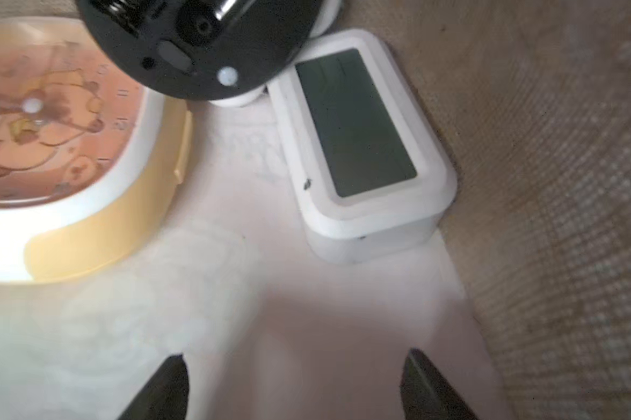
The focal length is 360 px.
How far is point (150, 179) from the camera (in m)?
0.136
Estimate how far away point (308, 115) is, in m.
0.142
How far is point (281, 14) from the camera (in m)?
0.137
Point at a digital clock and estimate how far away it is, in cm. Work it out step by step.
Location: (360, 142)
Edges: (331, 33), (395, 252)
Span in pixels = √((395 - 331)² + (252 - 33)²) = 228 px
Physical span ≈ 8.9 cm
Distance = focal length × physical span / span in pixels = 360 × 8.9 / 228 = 14.1 cm
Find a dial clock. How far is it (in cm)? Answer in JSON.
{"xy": [21, 149], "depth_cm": 13.5}
